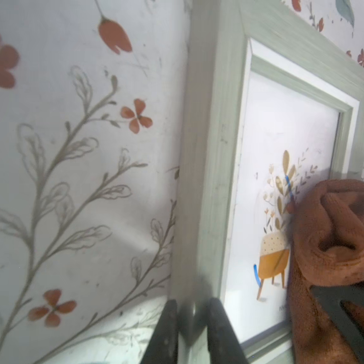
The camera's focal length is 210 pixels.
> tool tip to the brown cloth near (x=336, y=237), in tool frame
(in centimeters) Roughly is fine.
right 8, then up 1, then forward 4
